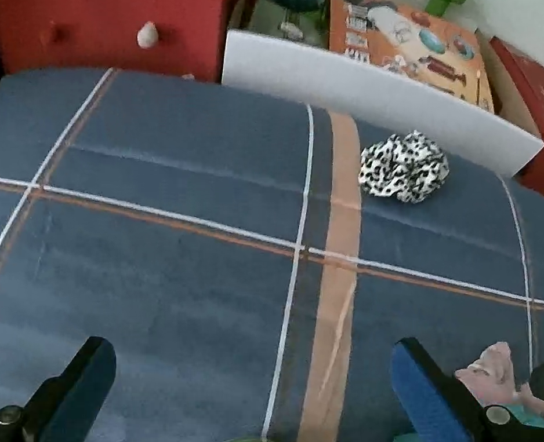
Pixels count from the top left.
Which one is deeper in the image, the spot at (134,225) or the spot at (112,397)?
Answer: The spot at (134,225)
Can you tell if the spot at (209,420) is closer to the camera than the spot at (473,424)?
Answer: Nope
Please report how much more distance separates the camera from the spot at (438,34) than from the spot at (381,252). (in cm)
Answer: 14.9 cm
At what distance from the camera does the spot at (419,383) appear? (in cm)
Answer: 8.9 cm
